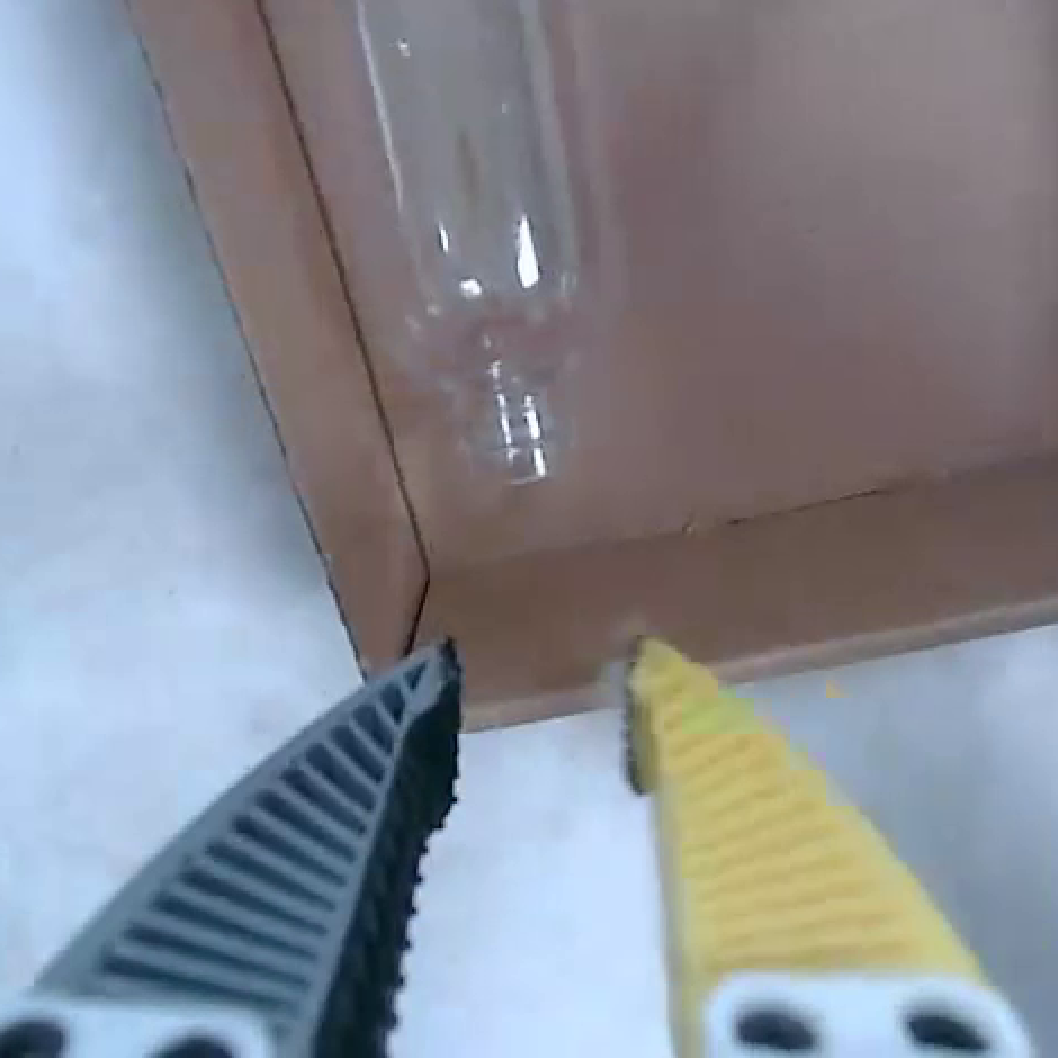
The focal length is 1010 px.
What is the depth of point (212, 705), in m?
0.21
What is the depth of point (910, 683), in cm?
21.4
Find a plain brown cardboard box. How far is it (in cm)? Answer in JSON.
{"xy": [915, 388], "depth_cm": 19.4}
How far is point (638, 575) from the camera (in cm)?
18.8
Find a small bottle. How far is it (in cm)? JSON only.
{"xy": [460, 68], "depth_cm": 18.1}
